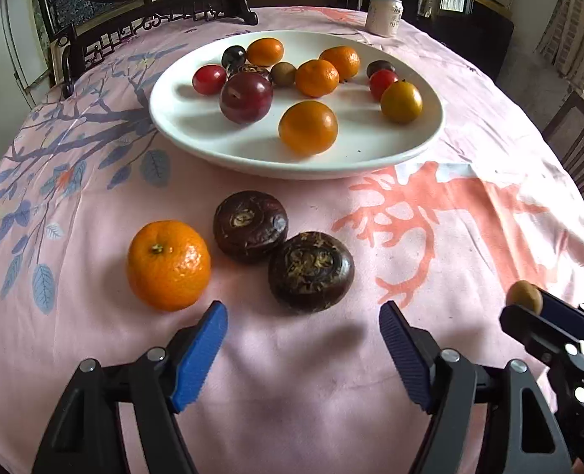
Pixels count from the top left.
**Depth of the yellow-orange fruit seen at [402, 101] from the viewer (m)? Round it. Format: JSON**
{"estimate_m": 0.17}

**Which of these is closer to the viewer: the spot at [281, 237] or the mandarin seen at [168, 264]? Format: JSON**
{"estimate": "mandarin seen at [168, 264]"}

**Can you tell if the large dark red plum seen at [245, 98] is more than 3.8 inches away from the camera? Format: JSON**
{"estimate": true}

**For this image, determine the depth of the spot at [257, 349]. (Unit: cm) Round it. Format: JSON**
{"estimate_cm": 11}

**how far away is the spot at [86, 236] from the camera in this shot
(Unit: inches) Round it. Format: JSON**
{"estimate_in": 5}

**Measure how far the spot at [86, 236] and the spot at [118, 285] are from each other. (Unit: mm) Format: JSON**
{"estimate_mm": 53}

